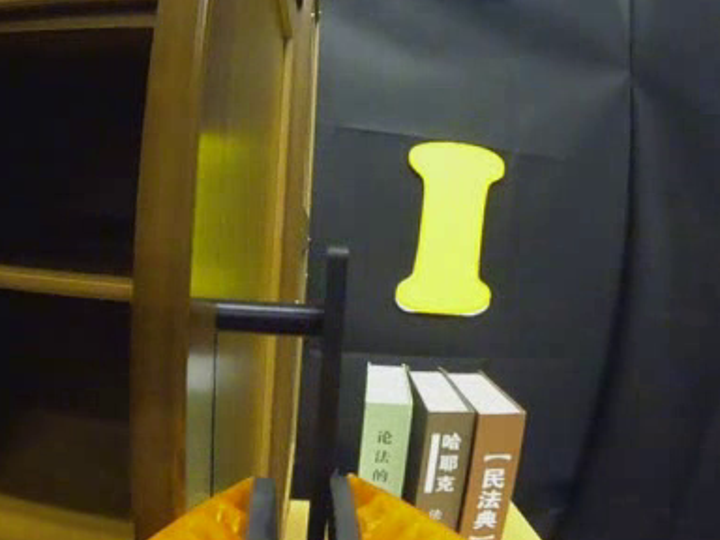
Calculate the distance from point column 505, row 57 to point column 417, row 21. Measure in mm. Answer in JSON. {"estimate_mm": 173}
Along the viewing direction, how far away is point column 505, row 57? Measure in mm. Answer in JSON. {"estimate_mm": 987}
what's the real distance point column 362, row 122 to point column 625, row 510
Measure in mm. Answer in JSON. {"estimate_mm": 913}
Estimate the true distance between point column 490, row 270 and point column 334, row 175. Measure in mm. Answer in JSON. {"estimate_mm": 323}
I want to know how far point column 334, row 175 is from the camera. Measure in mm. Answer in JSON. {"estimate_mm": 969}
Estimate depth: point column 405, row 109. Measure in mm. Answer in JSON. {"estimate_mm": 972}
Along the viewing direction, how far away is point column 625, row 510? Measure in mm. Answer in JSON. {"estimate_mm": 944}
